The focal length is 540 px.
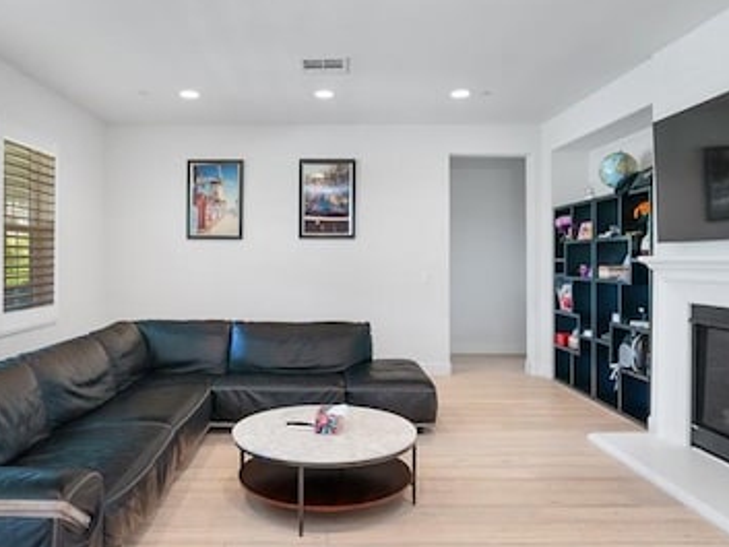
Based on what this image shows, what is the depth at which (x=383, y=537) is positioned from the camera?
2493 mm

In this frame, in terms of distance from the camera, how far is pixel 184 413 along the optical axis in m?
3.22

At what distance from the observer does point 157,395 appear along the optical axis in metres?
3.47

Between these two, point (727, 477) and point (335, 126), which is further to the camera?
point (335, 126)

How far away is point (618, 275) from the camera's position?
455cm

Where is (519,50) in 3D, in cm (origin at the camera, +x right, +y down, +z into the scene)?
(104, -152, 370)

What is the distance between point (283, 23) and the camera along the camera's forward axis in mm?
3177

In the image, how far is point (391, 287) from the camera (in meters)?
5.77

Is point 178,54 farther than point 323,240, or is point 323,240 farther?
point 323,240

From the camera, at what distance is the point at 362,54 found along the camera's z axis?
145 inches

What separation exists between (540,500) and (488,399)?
2023 mm

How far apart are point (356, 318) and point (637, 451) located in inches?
117

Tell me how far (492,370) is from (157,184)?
4203 millimetres

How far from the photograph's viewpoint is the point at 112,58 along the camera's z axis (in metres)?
3.71

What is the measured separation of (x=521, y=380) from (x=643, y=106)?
289 cm

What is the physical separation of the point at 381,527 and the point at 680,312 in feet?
7.79

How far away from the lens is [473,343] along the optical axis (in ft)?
23.9

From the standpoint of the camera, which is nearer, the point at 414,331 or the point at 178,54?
the point at 178,54

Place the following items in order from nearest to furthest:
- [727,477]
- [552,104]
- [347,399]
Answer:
[727,477]
[347,399]
[552,104]

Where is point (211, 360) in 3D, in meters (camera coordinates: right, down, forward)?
(-1.26, 0.71, 4.36)

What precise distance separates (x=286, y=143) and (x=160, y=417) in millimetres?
3455

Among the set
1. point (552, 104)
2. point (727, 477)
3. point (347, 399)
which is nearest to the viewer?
point (727, 477)

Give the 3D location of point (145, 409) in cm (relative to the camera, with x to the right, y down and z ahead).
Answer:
(-130, 80, 313)
